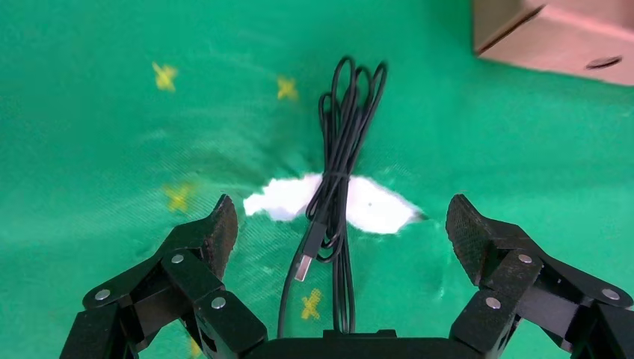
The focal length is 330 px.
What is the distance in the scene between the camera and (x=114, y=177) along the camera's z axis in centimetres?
14.5

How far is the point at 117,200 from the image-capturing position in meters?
0.145

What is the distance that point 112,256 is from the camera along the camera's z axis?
14.3cm

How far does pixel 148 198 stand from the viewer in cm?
14.7

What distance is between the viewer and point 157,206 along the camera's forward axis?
14.7 cm

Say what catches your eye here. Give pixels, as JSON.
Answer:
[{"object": "cable", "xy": [340, 150]}]

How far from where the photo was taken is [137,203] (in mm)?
146
